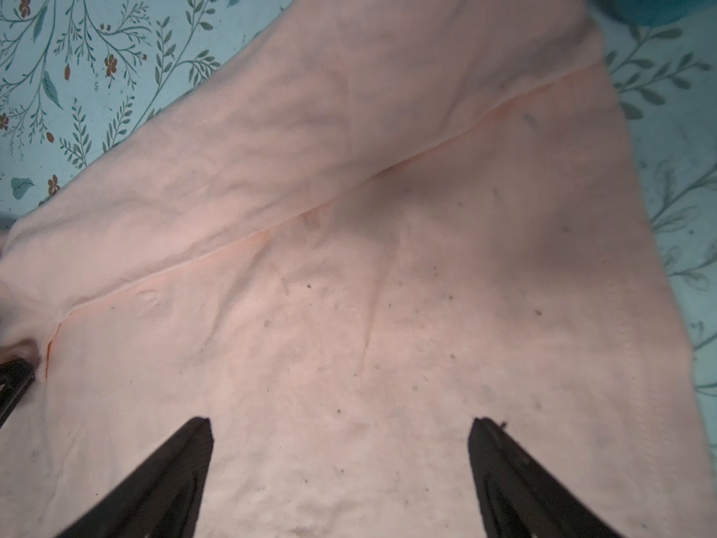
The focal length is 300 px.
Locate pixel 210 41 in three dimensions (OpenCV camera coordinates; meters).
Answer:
(-0.092, -0.132, 0.179)

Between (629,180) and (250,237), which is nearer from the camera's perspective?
(629,180)

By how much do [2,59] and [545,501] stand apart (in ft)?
1.433

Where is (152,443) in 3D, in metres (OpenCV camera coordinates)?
(-0.160, 0.126, 0.227)

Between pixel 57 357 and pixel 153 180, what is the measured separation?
0.195 m

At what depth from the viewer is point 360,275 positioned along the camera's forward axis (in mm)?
167

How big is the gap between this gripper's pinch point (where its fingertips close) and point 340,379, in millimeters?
82

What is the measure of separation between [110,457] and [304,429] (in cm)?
19.2

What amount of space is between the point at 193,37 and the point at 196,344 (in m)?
0.187

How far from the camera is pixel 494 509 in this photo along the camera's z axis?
0.088 meters

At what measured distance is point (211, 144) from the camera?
0.172m

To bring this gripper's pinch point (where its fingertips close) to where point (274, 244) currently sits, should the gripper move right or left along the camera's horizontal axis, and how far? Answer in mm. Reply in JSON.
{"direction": "left", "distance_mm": 44}

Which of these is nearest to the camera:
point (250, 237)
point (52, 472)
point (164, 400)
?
point (250, 237)

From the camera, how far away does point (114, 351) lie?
0.749 ft

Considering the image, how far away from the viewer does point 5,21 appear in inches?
8.95

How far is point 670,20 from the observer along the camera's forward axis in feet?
0.393

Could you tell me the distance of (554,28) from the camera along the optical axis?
130 millimetres

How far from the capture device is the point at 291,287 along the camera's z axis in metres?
0.179

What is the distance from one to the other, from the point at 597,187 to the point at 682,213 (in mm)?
30

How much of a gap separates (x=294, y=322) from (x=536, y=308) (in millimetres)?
127

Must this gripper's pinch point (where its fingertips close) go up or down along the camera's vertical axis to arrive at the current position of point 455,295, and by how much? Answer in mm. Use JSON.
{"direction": "up", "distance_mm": 36}

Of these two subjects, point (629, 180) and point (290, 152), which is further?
point (290, 152)

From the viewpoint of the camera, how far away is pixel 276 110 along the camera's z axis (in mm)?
164

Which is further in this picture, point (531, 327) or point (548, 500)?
point (531, 327)

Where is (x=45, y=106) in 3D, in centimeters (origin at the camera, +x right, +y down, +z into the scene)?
(-25.2, -12.3, 22.5)

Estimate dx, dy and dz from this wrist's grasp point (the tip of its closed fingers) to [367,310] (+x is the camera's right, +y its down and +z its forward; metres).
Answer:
(0.011, -0.028, 0.072)

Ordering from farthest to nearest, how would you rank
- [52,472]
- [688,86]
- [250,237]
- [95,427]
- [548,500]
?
1. [52,472]
2. [95,427]
3. [250,237]
4. [688,86]
5. [548,500]
